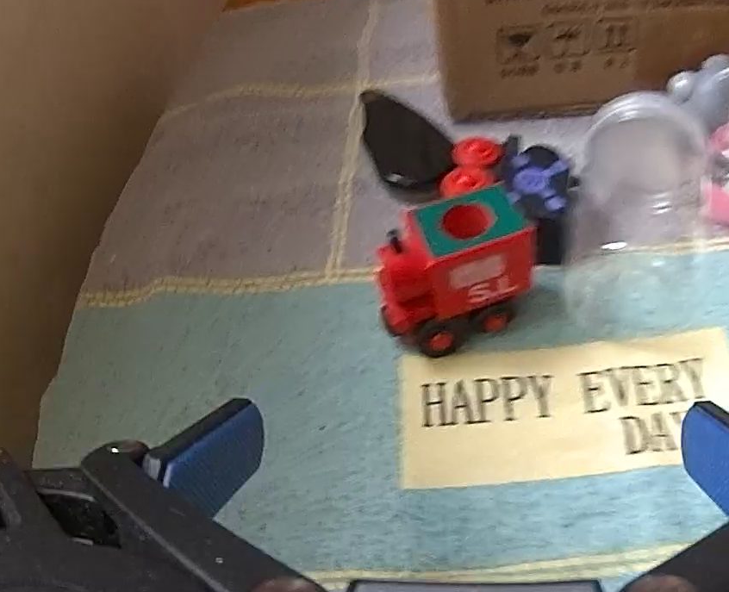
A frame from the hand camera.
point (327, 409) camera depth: 9.0 inches
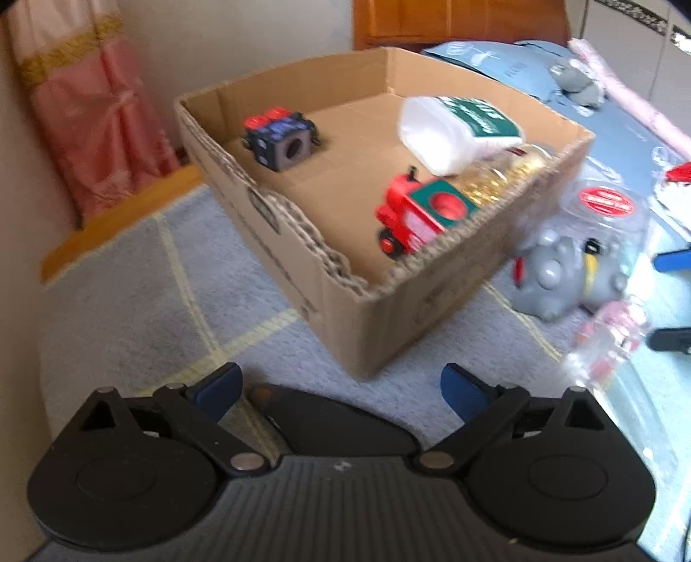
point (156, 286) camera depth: 7.3 inches
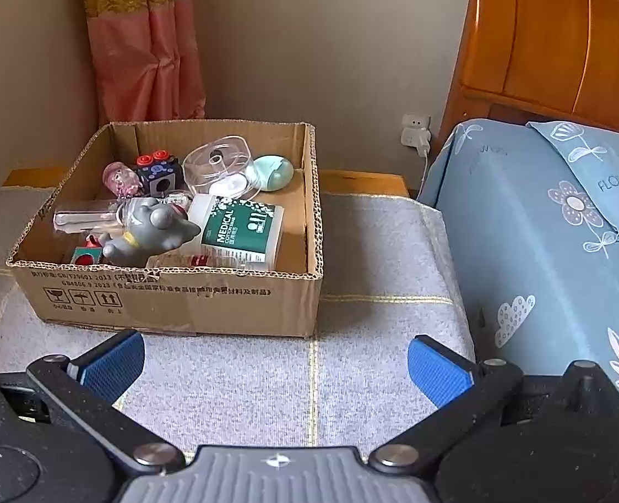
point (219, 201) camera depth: 14.3 inches
